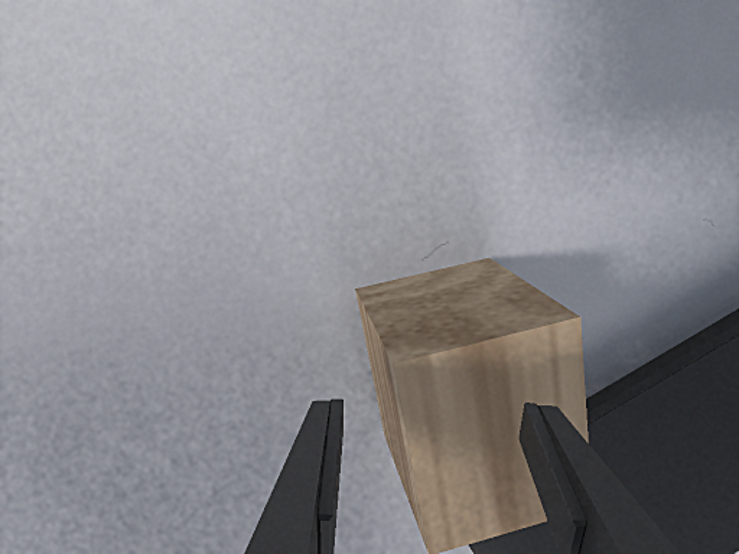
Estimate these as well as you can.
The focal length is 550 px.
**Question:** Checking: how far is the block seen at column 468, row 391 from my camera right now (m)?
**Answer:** 0.10 m

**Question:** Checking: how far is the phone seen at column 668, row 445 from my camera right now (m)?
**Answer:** 0.16 m

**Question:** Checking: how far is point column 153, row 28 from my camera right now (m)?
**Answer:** 0.11 m

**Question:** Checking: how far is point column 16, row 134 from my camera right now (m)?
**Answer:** 0.11 m

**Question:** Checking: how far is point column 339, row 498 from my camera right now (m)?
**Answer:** 0.15 m

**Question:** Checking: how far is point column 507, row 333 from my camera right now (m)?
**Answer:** 0.10 m

